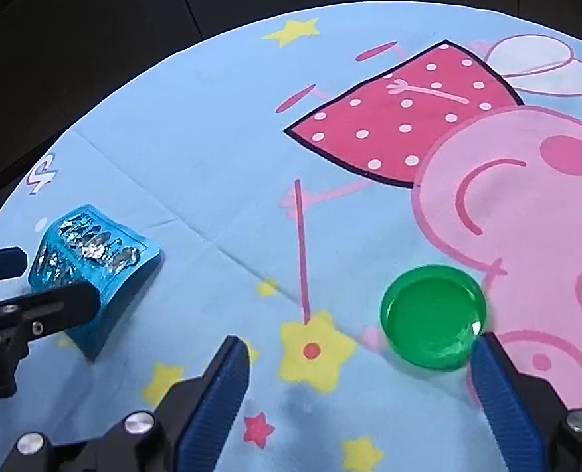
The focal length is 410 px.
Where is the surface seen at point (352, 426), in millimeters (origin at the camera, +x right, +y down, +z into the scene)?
(19, 65, 127)

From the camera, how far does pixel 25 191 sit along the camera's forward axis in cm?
31.3

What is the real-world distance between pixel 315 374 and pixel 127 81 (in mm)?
781

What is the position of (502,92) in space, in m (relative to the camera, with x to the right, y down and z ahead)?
(0.116, -0.082, 0.197)

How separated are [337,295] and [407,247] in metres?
0.03

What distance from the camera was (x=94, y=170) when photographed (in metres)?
0.28

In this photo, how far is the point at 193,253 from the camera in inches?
7.83

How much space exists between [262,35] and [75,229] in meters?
0.22

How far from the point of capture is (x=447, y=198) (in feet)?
0.55

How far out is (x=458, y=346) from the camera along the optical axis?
0.13 m

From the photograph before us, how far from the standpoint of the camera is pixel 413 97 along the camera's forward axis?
21.5 cm

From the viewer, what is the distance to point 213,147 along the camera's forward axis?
0.25 metres

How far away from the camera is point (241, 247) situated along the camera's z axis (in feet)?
0.62

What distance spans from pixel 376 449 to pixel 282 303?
0.228 ft

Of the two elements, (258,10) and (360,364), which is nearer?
(360,364)

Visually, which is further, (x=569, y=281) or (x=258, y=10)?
(x=258, y=10)

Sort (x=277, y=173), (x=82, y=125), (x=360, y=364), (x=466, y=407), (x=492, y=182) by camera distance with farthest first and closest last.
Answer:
(x=82, y=125)
(x=277, y=173)
(x=492, y=182)
(x=360, y=364)
(x=466, y=407)

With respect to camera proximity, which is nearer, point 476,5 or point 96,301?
point 96,301

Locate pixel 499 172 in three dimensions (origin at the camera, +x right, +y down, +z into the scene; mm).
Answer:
(93, -29, 166)

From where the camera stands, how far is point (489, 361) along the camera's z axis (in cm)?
9.1

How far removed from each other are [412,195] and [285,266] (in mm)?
64

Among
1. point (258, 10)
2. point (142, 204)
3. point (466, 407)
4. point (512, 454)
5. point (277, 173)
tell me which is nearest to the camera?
point (512, 454)

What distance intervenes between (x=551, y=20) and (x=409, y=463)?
3.454ft
